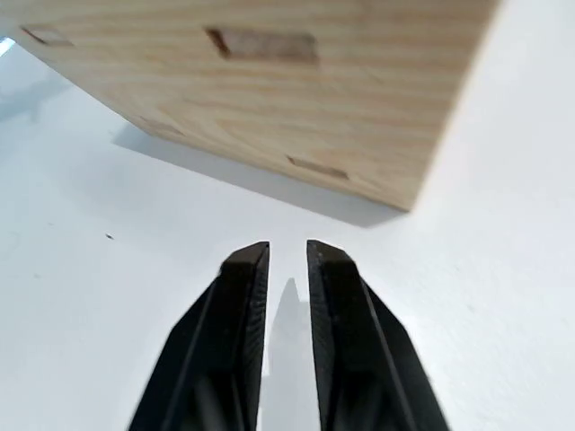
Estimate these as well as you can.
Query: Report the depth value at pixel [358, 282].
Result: 2.8 inches
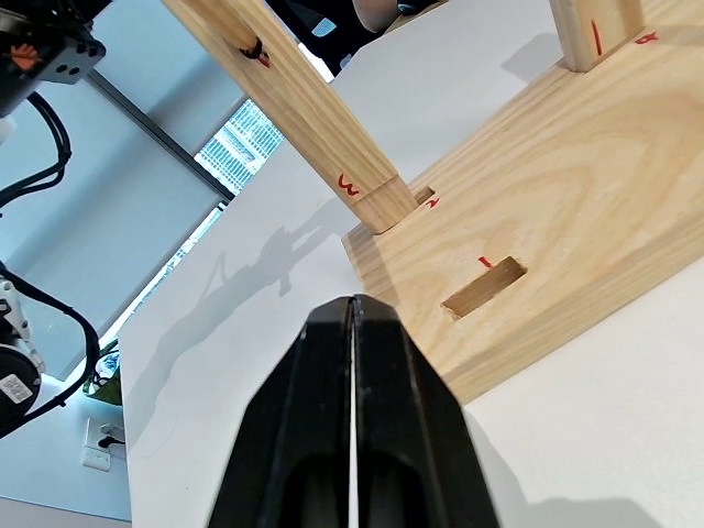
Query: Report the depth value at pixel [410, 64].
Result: 16.9 inches
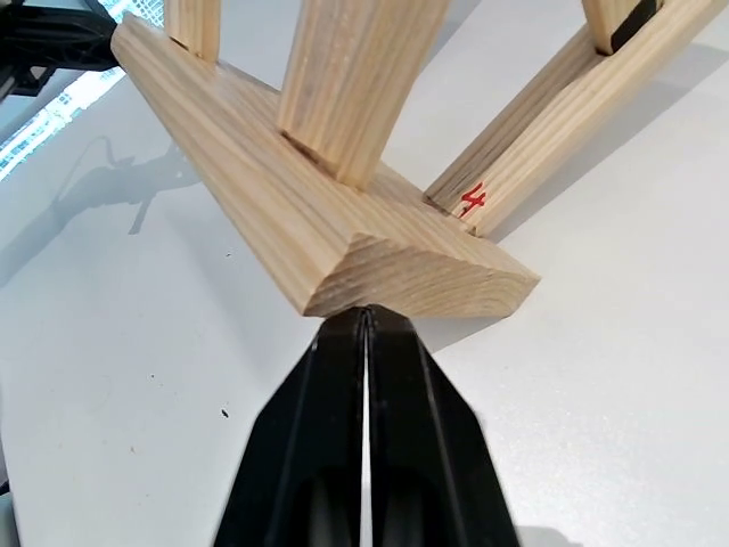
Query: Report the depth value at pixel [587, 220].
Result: 7.6 inches
